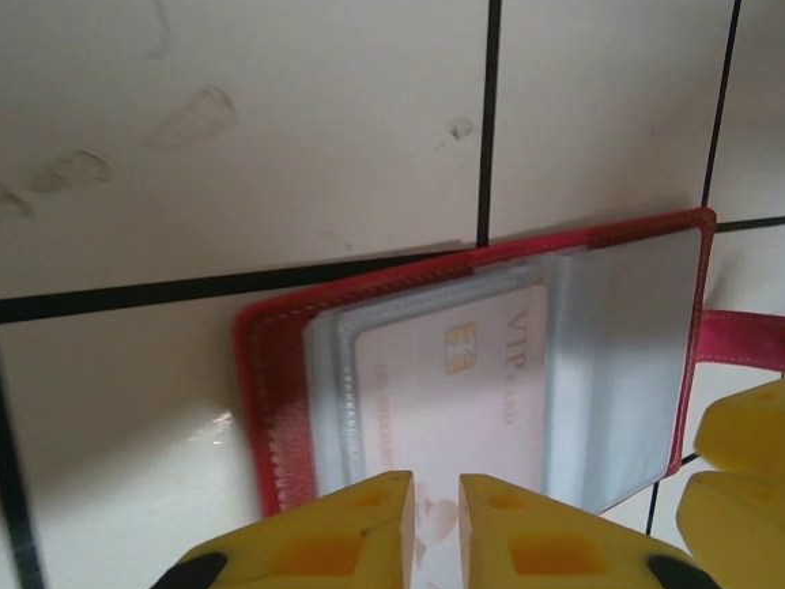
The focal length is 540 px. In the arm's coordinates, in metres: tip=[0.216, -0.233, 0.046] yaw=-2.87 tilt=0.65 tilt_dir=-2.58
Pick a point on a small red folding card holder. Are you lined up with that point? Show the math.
Small red folding card holder: pixel (275, 382)
Going straight down, the gripper lands at: (358, 431)
Offset right in the image ≈ -0.016 m
Offset up in the image ≈ 0.016 m
Image right, in the arm's axes = (cos(yaw), sin(yaw)) = (cos(-2.87), sin(-2.87)) = (-0.963, -0.268)
Image up, in the arm's axes = (-sin(yaw), cos(yaw)) = (0.268, -0.963)
Move = offset right × image right + offset up × image up = -0.016 × (-0.963, -0.268) + 0.016 × (0.268, -0.963) = (0.020, -0.011) m
Target = tip + move = (0.216, -0.233) + (0.020, -0.011) = (0.236, -0.244) m
Length of the move = √(0.020² + (-0.011)²) = 0.023 m
Lined up (within 0.02 m)? 0.023 ≥ 0.02, so no
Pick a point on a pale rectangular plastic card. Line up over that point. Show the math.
Pale rectangular plastic card: pixel (452, 382)
Going straight down, the gripper lands at: (358, 431)
Offset right in the image ≈ 0.025 m
Offset up in the image ≈ 0.005 m
Image right, in the arm's axes = (cos(yaw), sin(yaw)) = (cos(-2.87), sin(-2.87)) = (-0.963, -0.268)
Image up, in the arm's axes = (-sin(yaw), cos(yaw)) = (0.268, -0.963)
Move = offset right × image right + offset up × image up = 0.025 × (-0.963, -0.268) + 0.005 × (0.268, -0.963) = (-0.023, -0.012) m
Target = tip + move = (0.216, -0.233) + (-0.023, -0.012) = (0.193, -0.245) m
Length of the move = √((-0.023)² + (-0.012)²) = 0.026 m
Lined up already (within 0.02 m)? 0.026 ≥ 0.02, so no
